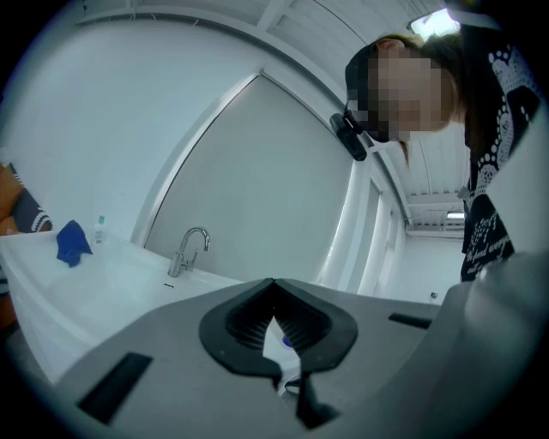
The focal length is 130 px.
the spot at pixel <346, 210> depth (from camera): 56.2 inches
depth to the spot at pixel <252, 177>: 35.2 inches
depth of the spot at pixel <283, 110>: 40.6 inches
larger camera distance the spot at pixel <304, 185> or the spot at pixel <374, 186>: the spot at pixel <374, 186>
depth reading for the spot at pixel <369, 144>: 59.2 inches
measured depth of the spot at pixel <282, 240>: 40.0 inches
